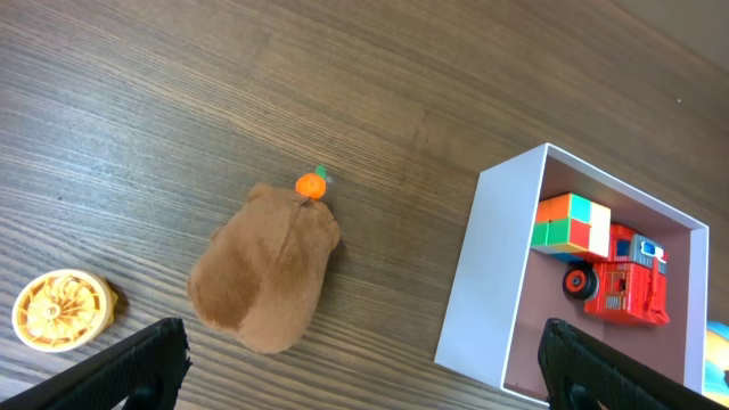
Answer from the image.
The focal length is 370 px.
1. Is it a move to the right to line the TCP up with the red toy truck? Yes or no?
Yes
2. Does the TCP fall short of the red toy truck after 30 centimeters along its heading? Yes or no?
No
3. How far forward is the brown plush, measured from the fingertips along where the gripper points?
10.6 centimeters
4. Based on this wrist cam shot, is the brown plush left of where the TCP is now? Yes or no?
Yes
